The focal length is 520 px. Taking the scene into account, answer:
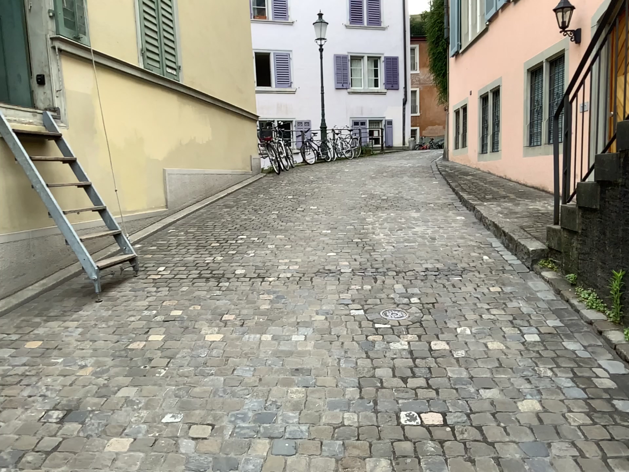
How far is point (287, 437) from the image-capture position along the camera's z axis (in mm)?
2238

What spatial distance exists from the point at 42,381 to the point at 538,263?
3670mm

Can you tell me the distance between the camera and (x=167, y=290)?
406 cm

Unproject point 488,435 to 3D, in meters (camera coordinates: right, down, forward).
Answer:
(0.77, 0.85, 2.22)

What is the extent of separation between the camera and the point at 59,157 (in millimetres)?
4250

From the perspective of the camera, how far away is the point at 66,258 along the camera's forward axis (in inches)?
171

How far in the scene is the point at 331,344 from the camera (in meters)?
3.08

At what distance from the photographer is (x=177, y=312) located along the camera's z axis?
3.62 m

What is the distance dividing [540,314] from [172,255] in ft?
10.7

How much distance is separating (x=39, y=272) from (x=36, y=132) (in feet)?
3.78

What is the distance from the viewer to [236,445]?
2.19m

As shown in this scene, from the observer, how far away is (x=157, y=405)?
97.9 inches

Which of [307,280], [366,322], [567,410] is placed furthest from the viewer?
[307,280]

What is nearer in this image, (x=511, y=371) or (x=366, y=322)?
(x=511, y=371)

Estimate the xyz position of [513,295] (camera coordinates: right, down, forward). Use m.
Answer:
(1.48, 0.43, 3.76)

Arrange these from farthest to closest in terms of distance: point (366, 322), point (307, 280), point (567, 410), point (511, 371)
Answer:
1. point (307, 280)
2. point (366, 322)
3. point (511, 371)
4. point (567, 410)

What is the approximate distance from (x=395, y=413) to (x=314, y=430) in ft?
1.28

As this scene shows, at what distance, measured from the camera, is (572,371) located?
107 inches

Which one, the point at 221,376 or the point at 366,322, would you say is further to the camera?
the point at 366,322

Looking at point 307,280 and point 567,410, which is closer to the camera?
point 567,410

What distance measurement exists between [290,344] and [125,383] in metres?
0.94

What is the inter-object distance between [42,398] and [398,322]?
2071mm

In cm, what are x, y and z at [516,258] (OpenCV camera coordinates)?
(182, 19, 457)
